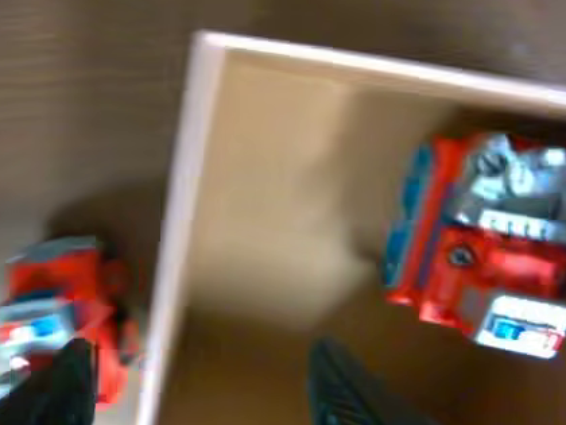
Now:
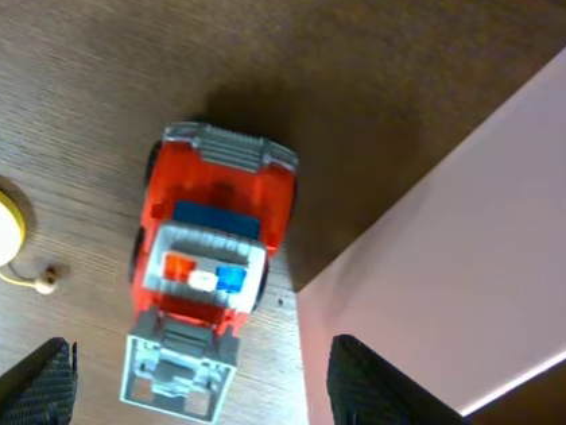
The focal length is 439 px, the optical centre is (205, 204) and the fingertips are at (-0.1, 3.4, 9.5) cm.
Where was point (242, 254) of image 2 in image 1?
[45, 308]
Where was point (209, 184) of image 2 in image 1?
[29, 277]
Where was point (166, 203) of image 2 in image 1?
[7, 299]
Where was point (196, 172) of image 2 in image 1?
[22, 273]
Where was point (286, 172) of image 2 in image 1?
[83, 250]
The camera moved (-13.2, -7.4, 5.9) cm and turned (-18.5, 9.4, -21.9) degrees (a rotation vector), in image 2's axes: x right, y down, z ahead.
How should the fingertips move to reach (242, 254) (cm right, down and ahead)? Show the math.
In image 1: (45, 308)
Lens distortion: small
With the camera's turn undone = (45, 308) rotated by (18.5, -9.4, 21.9) degrees = (-44, 83)
Parallax in x = -44 - 242 = -286 px
Pixels from centre = -44 - 205 = -249 px
Depth = (focal length * move right - pixels from centre * move ahead) / parallax = (439 * (-13.2) - (-249) * 5.9) / (-286) = (-5794.8 - (-1469.1)) / (-286) = -4325.7 / (-286) = 15.1 cm
Right of the camera = (x - centre x) * depth / focal length = (242 - 205) * 15.1 / 439 = 1.3 cm
Down from the camera = (y - centre y) * depth / focal length = (254 - 204) * 15.1 / 439 = 1.7 cm
From the fingertips = (right, down, depth) - fingertips = (1.3, 1.7, 15.1) - (-0.1, 3.4, 9.5) = (1.4, -1.7, 5.6) cm
Between the fingers? no
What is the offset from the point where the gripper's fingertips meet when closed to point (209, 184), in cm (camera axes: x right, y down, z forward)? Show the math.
In image 1: (29, 277)
Lens distortion: small
With the camera's turn undone = (29, 277) rotated by (18.5, -9.4, 21.9) degrees = (-54, 43)
Parallax in x = -54 - 209 = -263 px
Pixels from centre = -54 - 205 = -259 px
Depth = (focal length * move right - pixels from centre * move ahead) / parallax = (439 * (-13.2) - (-259) * 5.9) / (-263) = (-5794.8 - (-1528.1)) / (-263) = -4266.7 / (-263) = 16.2 cm
Right of the camera = (x - centre x) * depth / focal length = (209 - 205) * 16.2 / 439 = 0.1 cm
Down from the camera = (y - centre y) * depth / focal length = (184 - 204) * 16.2 / 439 = -0.7 cm
From the fingertips = (right, down, depth) - fingertips = (0.1, -0.7, 16.2) - (-0.1, 3.4, 9.5) = (0.2, -4.1, 6.7) cm
Between the fingers? no
